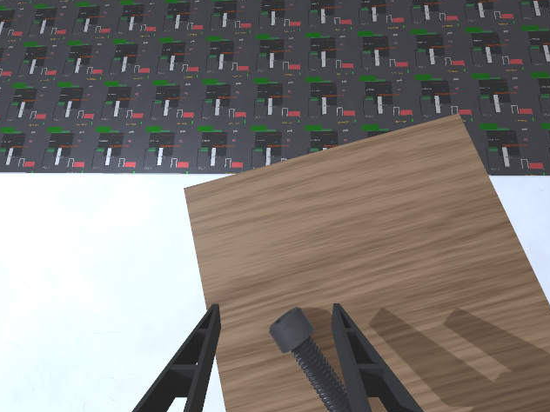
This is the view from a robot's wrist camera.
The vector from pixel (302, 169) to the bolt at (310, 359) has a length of 6.2 inches.
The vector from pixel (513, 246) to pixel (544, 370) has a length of 3.7 inches.
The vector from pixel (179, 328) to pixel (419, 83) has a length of 52.2 inches.
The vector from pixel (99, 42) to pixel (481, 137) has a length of 71.7 inches.
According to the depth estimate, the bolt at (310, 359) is 7.5 inches from the camera.
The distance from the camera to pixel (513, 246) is 8.7 inches.
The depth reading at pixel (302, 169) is 9.7 inches.
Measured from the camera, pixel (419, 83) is 44.7 inches away.
